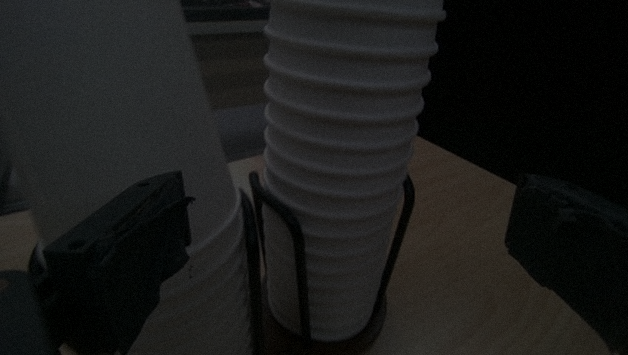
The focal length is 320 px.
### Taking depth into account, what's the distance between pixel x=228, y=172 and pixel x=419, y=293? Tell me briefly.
They're about 217 mm apart.

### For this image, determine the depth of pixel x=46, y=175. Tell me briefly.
103 mm or so.

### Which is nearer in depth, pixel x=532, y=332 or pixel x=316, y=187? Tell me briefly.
Pretty sure it's pixel x=316, y=187.

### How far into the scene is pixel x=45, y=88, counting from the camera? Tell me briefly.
About 92 mm.

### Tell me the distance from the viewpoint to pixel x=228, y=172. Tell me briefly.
Pixel x=228, y=172 sits about 152 mm away.

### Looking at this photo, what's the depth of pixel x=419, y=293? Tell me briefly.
Its depth is about 285 mm.

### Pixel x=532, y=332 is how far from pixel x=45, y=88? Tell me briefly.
I'd say 336 mm.

